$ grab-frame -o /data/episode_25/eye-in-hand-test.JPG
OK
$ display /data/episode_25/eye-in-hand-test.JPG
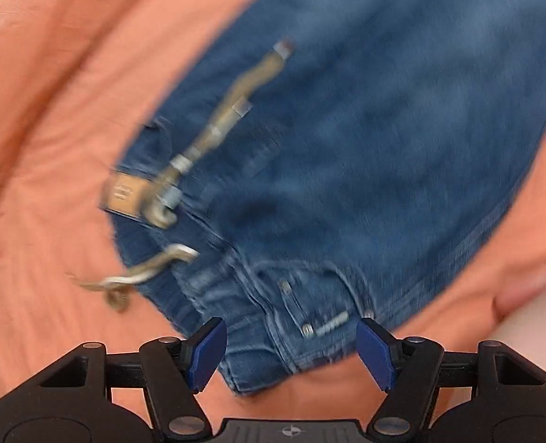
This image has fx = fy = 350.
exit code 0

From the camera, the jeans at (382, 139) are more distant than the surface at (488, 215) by 4 centimeters.
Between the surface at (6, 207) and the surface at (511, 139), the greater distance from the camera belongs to the surface at (6, 207).
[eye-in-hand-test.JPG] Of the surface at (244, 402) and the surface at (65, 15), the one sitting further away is the surface at (65, 15).
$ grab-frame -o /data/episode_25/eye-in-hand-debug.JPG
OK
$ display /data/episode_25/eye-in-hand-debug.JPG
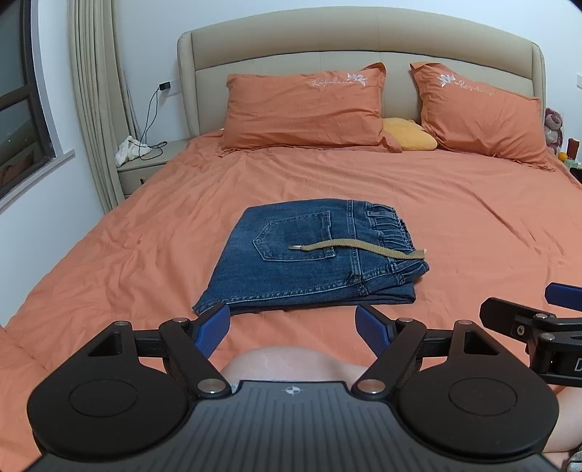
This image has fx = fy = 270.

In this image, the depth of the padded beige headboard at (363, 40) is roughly 96 centimeters.
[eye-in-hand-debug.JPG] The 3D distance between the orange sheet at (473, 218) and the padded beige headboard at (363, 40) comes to 98 centimeters.
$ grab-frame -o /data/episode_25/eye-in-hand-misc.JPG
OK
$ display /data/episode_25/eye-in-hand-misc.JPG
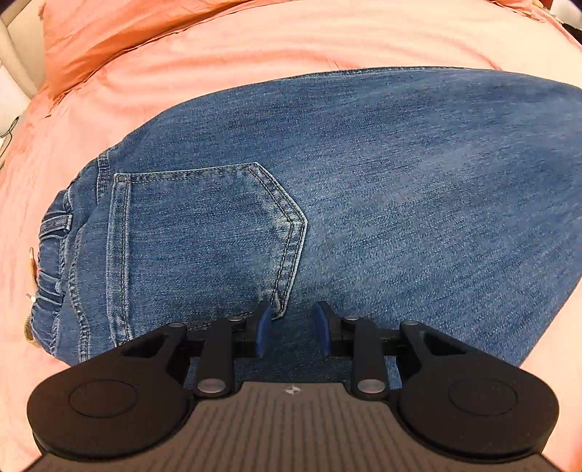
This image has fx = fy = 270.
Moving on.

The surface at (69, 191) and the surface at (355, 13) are 47 centimeters apart.
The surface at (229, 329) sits 9 centimeters from the camera.
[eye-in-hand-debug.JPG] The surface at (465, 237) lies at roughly 49 centimeters from the camera.
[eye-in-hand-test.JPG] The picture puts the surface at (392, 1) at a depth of 30 centimeters.
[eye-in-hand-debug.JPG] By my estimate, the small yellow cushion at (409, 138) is 92 centimeters from the camera.
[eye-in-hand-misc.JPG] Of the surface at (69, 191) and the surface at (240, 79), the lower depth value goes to the surface at (69, 191).
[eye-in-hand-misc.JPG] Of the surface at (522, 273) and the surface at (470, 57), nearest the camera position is the surface at (522, 273).
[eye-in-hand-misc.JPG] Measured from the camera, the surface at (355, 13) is 31 centimeters away.
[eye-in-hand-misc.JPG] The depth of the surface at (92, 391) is 5 centimeters.
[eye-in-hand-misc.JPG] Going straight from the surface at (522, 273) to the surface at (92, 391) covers 23 centimeters.
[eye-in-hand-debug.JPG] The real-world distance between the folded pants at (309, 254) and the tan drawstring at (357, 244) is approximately 8 centimeters.
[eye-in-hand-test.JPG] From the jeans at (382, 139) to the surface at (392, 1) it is 19 centimeters.
